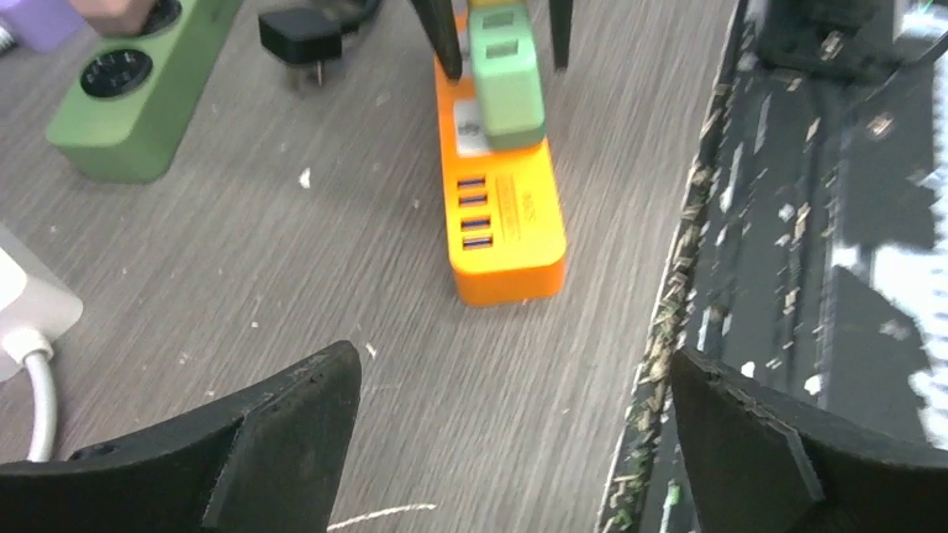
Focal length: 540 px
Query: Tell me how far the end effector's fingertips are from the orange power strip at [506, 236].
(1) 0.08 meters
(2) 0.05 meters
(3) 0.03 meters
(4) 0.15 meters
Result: (1)
